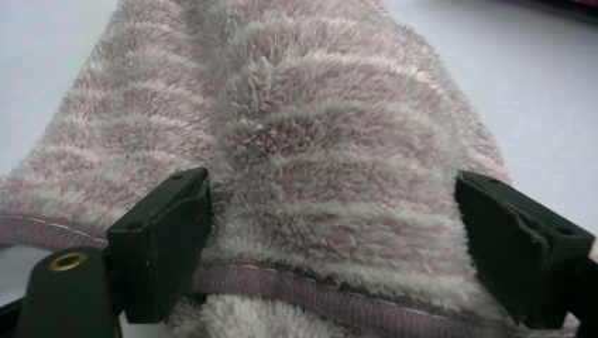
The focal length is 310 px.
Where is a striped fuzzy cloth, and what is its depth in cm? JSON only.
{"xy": [291, 93], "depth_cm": 8.7}
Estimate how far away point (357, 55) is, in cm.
9.0
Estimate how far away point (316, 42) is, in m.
0.091
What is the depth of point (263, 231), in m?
0.083
